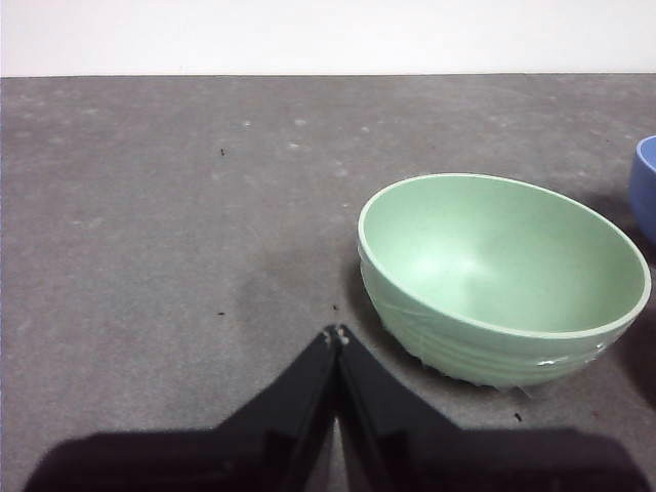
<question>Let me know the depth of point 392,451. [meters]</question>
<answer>0.065 meters.</answer>
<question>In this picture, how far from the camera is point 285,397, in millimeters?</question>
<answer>90 millimeters.</answer>
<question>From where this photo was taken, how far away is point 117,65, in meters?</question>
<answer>0.705 meters.</answer>
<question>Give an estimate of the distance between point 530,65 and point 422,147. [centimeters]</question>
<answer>43.7 centimeters.</answer>
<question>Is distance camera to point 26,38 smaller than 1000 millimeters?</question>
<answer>Yes.</answer>
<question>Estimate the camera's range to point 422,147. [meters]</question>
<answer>0.544 meters.</answer>
